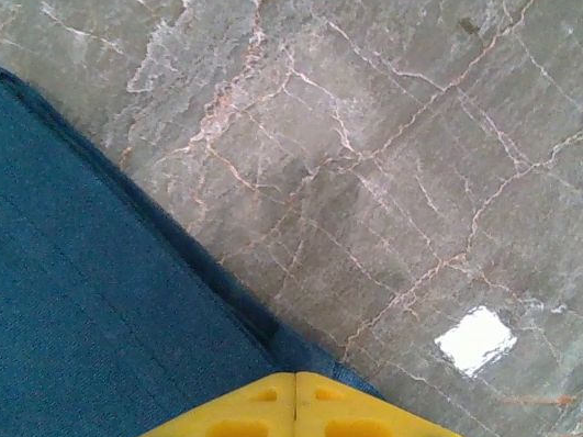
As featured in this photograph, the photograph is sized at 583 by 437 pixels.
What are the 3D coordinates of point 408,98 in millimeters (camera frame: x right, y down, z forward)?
(30, -31, 111)

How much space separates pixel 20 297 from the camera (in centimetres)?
11.6

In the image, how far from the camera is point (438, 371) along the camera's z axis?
11.5 cm

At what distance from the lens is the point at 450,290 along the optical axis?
0.11m

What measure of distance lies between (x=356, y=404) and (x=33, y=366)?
0.09 metres

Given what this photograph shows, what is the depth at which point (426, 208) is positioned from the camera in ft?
0.37

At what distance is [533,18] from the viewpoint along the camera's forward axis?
0.11 metres

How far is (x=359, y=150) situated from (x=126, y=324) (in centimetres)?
7.8

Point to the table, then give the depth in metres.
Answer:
(477, 340), 0.114 metres

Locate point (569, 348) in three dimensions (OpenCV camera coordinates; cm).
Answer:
(7.5, 3.5, 11.3)

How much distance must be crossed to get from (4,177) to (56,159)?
1.5cm

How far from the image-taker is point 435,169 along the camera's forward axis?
4.40 inches

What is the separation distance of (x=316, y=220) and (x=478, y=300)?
4.8 centimetres

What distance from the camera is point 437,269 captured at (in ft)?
0.37

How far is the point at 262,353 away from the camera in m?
0.11
